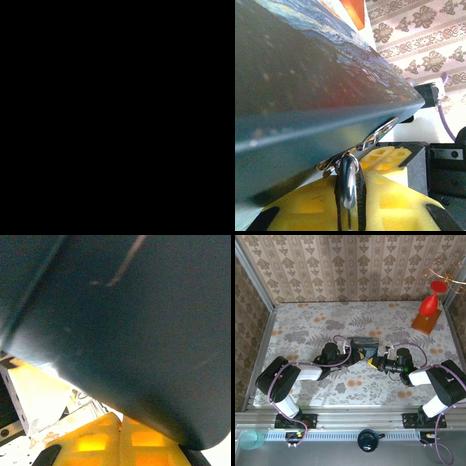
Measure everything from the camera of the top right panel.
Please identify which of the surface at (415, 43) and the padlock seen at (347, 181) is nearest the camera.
The padlock seen at (347, 181) is the nearer one.
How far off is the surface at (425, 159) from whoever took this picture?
The depth is 0.16 m.
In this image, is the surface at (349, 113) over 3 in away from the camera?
No.
